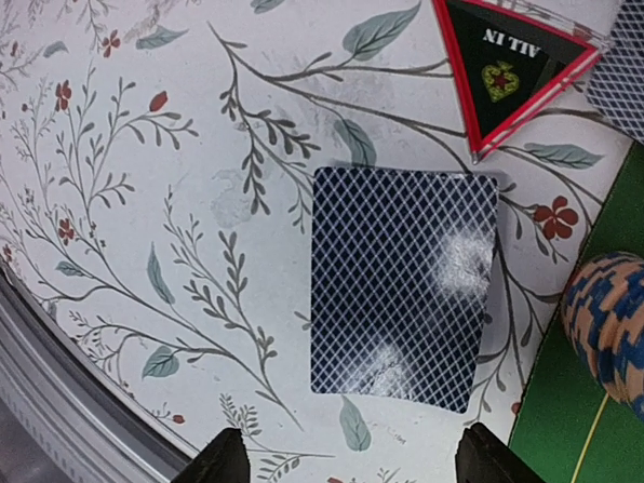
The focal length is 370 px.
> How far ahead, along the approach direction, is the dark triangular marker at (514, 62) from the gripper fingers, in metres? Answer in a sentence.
Along where the gripper points, the separation between its tips and the dark triangular marker at (514, 62) is 0.055 m.
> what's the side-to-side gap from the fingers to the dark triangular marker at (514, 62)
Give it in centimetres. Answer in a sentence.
Lining my fingers up with the dark triangular marker at (514, 62) takes a sideways move of 5.3 cm right.
